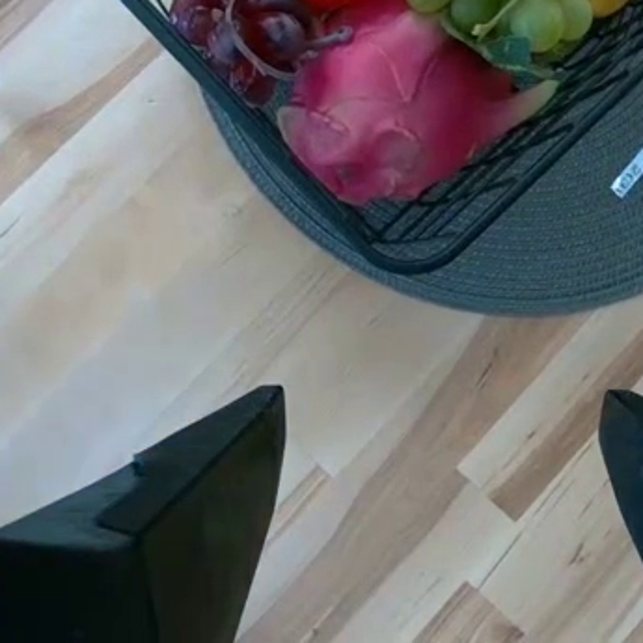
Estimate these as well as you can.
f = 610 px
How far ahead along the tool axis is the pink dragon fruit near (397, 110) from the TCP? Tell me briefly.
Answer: 15.9 cm ahead.
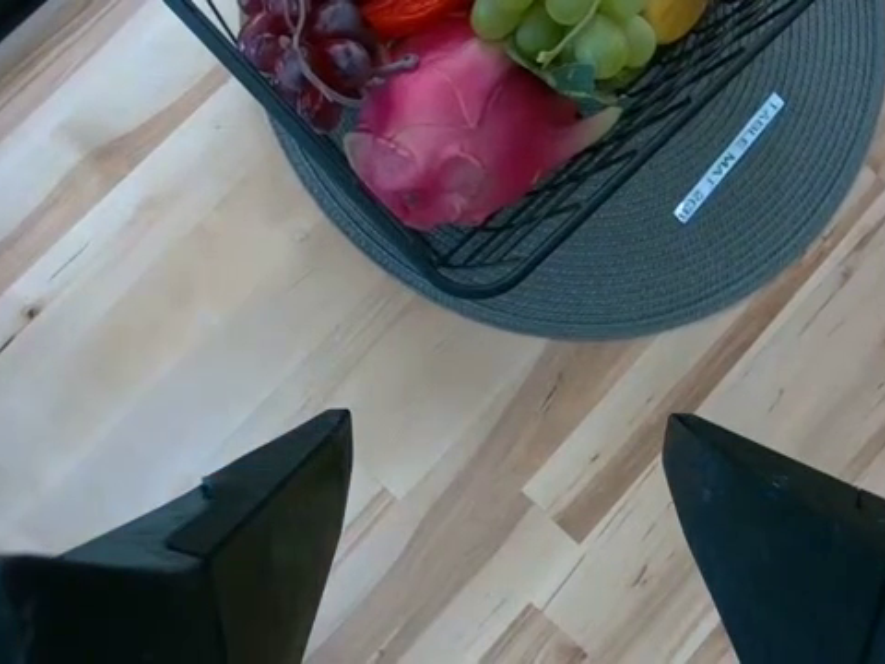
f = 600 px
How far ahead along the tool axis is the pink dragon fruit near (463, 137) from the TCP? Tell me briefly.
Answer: 15.9 cm ahead.
